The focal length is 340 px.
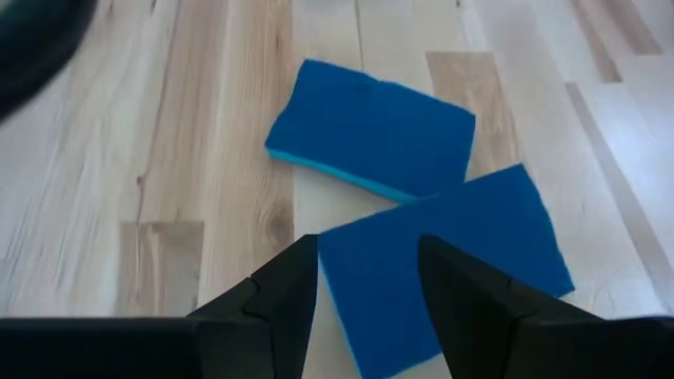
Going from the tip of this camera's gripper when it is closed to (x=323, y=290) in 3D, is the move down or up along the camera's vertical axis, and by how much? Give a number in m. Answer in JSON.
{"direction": "down", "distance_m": 0.026}

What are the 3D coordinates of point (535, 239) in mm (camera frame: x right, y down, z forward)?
(85, 20, 146)

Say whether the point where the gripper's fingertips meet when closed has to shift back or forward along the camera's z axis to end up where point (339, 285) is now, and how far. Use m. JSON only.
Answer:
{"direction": "forward", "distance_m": 0.024}

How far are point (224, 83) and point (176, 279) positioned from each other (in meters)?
0.117

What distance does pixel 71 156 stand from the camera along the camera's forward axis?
0.587ft

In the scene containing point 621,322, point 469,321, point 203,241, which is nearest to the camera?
point 621,322

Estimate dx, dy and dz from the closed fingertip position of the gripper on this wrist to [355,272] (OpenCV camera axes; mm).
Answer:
(-4, 13, 27)

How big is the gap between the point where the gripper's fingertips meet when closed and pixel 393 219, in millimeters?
39

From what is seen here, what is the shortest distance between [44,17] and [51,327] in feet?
0.869

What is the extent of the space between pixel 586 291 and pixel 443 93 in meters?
0.133

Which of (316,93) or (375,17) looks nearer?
(316,93)

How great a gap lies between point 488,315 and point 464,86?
7.25 inches

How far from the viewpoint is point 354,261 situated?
13.8 cm

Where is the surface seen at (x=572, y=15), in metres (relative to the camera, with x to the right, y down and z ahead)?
(0.175, -0.133, 0.253)

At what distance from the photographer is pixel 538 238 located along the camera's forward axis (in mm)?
147

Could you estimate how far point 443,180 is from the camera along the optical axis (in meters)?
0.172

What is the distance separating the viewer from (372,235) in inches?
5.60

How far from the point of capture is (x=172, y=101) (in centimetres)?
19.7

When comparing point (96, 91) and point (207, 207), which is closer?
point (207, 207)

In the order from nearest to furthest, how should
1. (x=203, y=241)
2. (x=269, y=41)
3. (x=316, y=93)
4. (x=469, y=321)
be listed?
1. (x=469, y=321)
2. (x=203, y=241)
3. (x=316, y=93)
4. (x=269, y=41)

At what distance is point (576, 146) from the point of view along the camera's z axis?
203 mm

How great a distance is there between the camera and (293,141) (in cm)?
17.8

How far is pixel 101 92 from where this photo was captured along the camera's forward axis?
197mm

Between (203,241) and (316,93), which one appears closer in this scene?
(203,241)

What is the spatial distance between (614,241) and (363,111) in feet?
0.494

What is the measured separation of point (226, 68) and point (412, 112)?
11.6cm

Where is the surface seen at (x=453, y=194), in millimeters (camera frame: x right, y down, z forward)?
(51, 1, 152)
